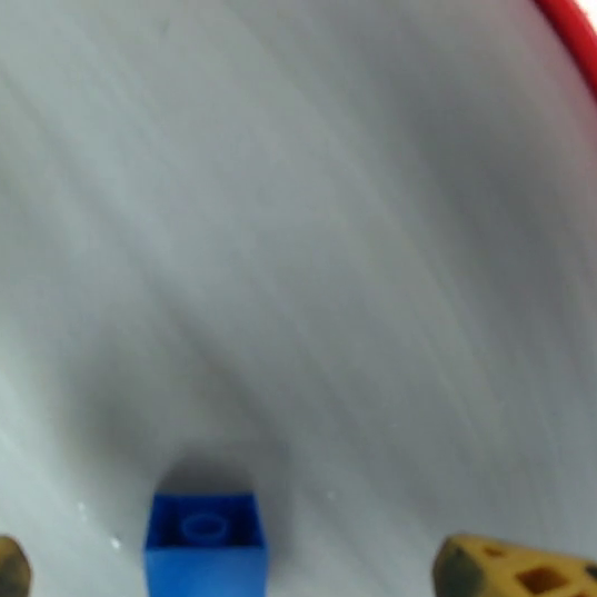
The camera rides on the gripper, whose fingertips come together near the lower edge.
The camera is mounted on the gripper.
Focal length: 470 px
**Question:** How far does the camera sit from the small blue studded plastic brick at (206, 543)? (Unit: millimeters)
**Answer:** 116 mm

**Question:** Relative to my fingertips, how far to the side is the small blue studded plastic brick at (206, 543)? (Unit: millimeters)
**Answer:** 10 mm to the left

